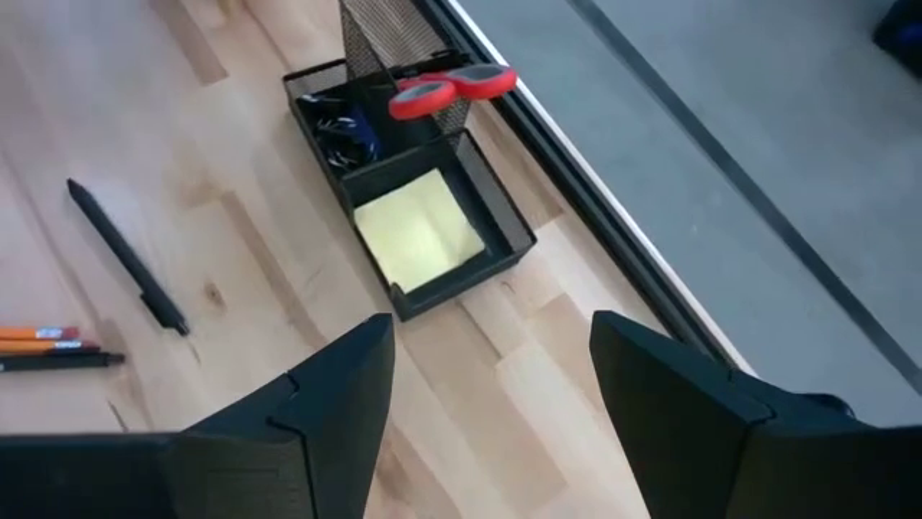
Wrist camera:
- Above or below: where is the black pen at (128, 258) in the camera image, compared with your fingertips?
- In the camera image, the black pen at (128, 258) is above the fingertips.
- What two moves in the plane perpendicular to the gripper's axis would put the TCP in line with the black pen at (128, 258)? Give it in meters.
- The in-plane displacement from the gripper axis to the black pen at (128, 258) amounts to 0.242 meters left and 0.058 meters down.
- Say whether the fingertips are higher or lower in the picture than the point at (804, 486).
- The fingertips are higher in the picture.
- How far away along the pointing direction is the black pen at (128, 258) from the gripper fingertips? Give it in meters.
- Measured along the approach axis, the fingertips are short of the black pen at (128, 258) by 0.207 meters.
